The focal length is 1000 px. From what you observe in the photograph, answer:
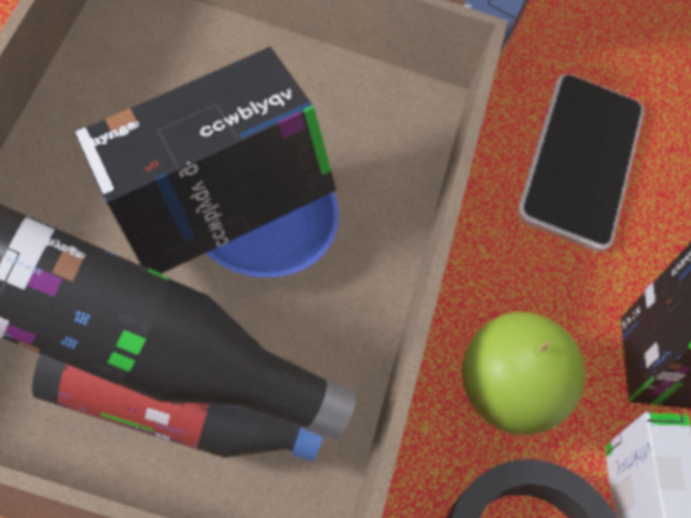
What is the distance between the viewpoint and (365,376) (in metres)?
0.622

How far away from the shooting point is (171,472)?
575 mm

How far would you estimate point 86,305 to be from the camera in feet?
1.575

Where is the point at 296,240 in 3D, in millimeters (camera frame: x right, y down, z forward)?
(-32, -12, 657)

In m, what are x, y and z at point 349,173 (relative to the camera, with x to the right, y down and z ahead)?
(0.003, -0.059, 0.694)

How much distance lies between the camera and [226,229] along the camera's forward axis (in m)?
0.595

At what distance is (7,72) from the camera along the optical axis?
62.7cm

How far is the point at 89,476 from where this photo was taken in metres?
0.567

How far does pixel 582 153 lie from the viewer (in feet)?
2.396

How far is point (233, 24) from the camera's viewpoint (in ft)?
2.431

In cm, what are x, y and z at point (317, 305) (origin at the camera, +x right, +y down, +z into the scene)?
(-1.8, 2.9, 64.1)

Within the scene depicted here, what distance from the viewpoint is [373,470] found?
540 millimetres
